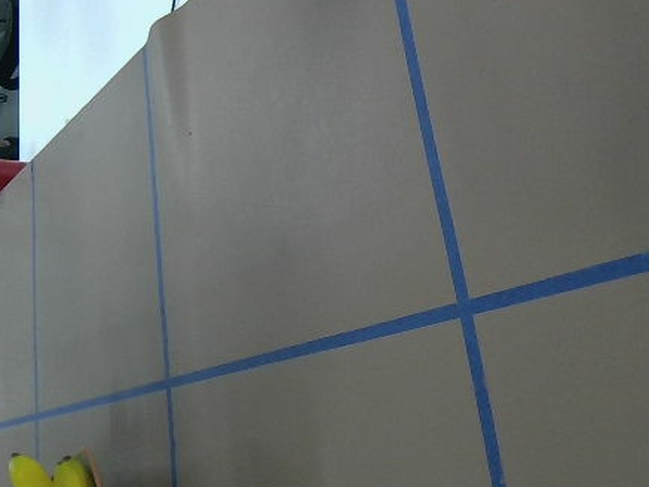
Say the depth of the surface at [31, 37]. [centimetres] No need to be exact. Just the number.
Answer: 132
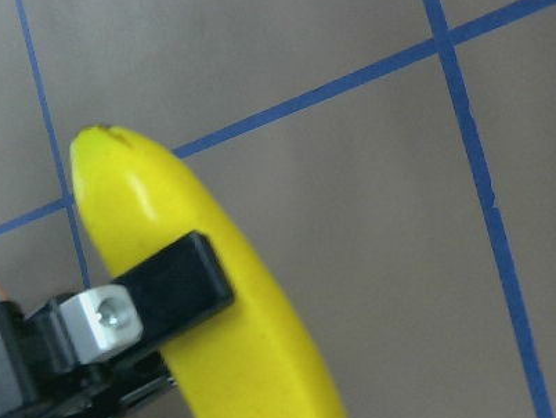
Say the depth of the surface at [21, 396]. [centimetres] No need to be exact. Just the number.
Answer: 15
